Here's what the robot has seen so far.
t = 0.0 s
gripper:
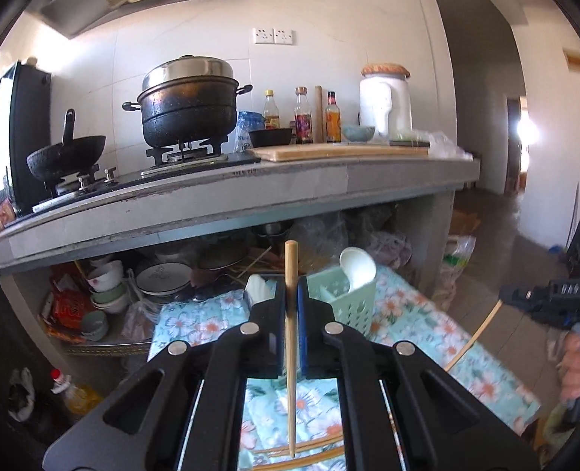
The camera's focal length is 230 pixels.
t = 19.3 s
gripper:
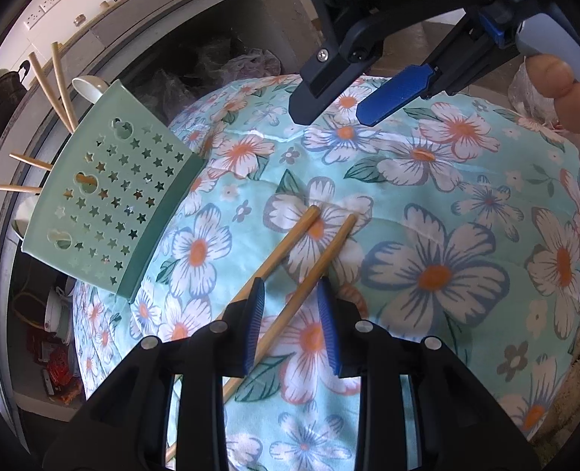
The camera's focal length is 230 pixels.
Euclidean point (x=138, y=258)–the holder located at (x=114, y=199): 7 cm
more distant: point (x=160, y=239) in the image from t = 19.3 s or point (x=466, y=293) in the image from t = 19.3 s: point (x=160, y=239) in the image from t = 19.3 s
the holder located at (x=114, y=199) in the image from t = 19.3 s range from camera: 17 cm
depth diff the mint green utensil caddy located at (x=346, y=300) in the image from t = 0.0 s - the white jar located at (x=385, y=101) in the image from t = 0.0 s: -42 cm
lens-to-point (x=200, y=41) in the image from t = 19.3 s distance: 49 cm
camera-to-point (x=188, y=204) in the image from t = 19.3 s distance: 20 cm
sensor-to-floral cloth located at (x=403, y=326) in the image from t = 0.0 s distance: 39 cm
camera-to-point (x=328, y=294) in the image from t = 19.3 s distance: 10 cm
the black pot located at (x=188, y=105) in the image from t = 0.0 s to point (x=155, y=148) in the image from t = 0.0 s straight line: 19 cm
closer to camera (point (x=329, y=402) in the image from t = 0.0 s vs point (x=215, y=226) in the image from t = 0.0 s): point (x=329, y=402) in the image from t = 0.0 s
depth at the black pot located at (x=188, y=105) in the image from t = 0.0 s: 44 cm
